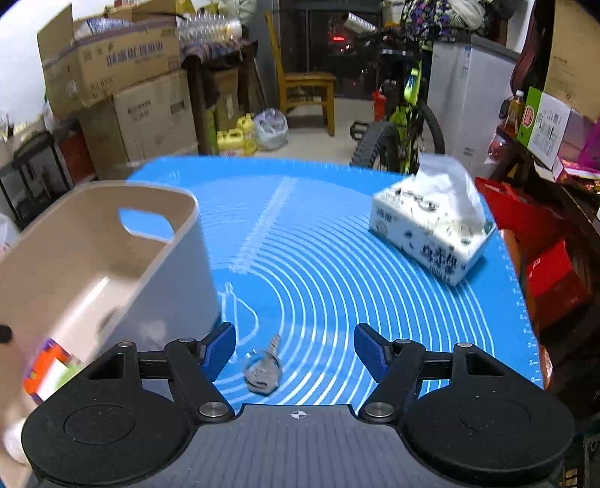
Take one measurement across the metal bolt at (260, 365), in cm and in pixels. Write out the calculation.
Real size ≈ 3.2 cm
Endpoints: (243, 366), (281, 364)
Apparent size = √((281 - 243)² + (366 - 364)²) = 38 px
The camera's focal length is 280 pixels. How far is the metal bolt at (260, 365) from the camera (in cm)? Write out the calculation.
Distance from the camera = focal length × real size / apparent size = 280 × 3.2 / 38 = 23.6 cm
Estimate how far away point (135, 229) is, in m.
0.366
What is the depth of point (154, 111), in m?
0.799
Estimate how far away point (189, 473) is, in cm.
3.7
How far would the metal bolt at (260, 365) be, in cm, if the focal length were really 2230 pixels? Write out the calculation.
Distance from the camera = focal length × real size / apparent size = 2230 × 3.2 / 38 = 187.8 cm
